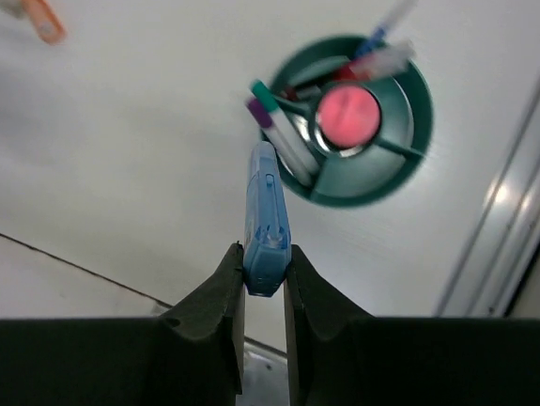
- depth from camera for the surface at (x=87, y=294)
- about 18.9 in
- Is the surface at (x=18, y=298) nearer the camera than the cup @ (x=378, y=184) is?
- no
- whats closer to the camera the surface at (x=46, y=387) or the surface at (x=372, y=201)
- the surface at (x=46, y=387)
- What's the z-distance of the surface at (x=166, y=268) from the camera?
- about 18.2 in
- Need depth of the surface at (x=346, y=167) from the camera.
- about 13.8 in
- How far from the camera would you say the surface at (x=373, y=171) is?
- about 13.8 in
